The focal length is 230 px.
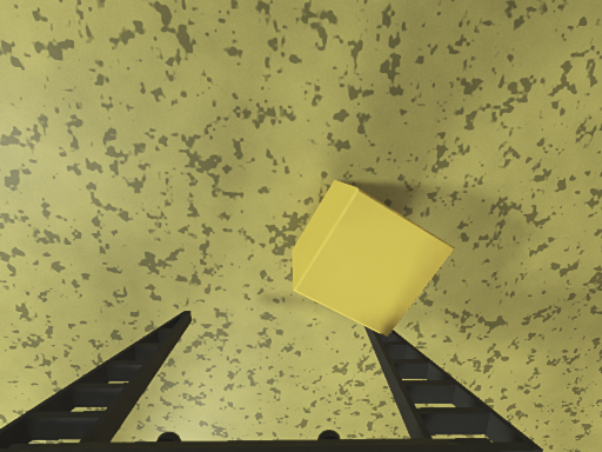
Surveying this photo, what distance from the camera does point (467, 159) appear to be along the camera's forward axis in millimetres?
128

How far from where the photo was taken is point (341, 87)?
11.6 centimetres

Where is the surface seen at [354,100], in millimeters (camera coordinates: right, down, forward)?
(27, -63, 118)

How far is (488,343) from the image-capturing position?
6.28 inches

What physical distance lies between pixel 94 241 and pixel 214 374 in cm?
10.9

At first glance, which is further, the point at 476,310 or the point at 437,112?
the point at 476,310

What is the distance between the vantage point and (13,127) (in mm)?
114

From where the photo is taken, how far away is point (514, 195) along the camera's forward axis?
0.134 metres

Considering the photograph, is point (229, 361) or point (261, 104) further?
point (229, 361)

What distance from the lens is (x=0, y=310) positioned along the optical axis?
13.7cm

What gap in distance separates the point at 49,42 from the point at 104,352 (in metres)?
0.167

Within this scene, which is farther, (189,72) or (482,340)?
(482,340)

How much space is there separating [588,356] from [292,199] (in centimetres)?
23.7

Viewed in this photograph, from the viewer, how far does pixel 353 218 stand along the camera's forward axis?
85mm

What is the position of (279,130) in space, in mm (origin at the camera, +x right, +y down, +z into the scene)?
(-11, -49, 119)

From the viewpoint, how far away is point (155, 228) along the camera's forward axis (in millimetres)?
129

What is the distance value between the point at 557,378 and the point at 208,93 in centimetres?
29.5

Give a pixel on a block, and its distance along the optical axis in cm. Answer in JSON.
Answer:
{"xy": [365, 258], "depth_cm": 8.9}
